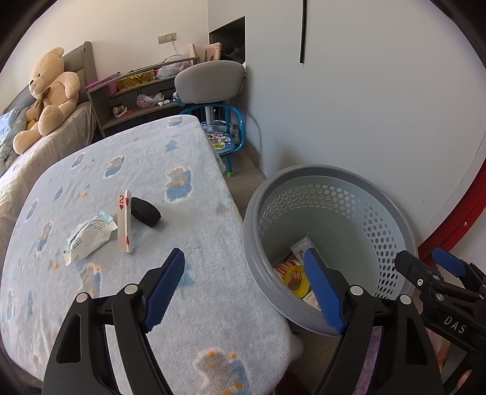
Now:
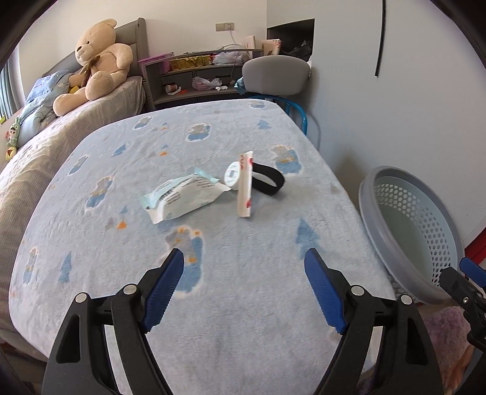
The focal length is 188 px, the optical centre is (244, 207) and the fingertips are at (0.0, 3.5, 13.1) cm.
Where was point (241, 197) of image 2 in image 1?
[122, 235]
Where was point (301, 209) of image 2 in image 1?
[178, 238]
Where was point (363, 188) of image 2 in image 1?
[248, 206]
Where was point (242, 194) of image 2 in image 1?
[123, 232]
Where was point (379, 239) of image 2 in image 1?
[252, 267]
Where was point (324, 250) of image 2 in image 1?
[193, 281]
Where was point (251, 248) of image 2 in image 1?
[131, 281]
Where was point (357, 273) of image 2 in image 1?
[231, 304]
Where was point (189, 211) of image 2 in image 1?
[93, 250]
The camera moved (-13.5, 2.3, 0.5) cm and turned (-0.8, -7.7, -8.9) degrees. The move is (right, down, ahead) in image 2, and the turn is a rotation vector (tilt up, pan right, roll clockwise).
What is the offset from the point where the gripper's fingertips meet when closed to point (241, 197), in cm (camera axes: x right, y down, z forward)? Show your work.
In image 1: (122, 235)
Lens distortion: too large to triangulate
Estimated depth ≈ 22.4 cm
Right of the camera = (x − centre x) × depth ÷ focal length = (241 − 244) × 22.4 ÷ 188 = -0.4 cm
Down from the camera = (y − centre y) × depth ÷ focal length = (197 − 207) × 22.4 ÷ 188 = -1.2 cm
Offset = (right, down, depth) − fingertips = (-0.4, -1.2, 22.4) − (0.0, 3.5, 13.1) = (-0.4, -4.7, 9.3) cm
Between the fingers? no
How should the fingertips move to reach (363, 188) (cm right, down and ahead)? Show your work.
In image 1: (248, 206)
Lens distortion: too large to triangulate
Estimated depth ≈ 23.1 cm
Right of the camera ≈ 17.2 cm
Down from the camera ≈ -2.8 cm
Offset = (right, down, depth) − fingertips = (17.2, -2.8, 23.1) − (0.0, 3.5, 13.1) = (17.2, -6.3, 10.0) cm
Between the fingers? no
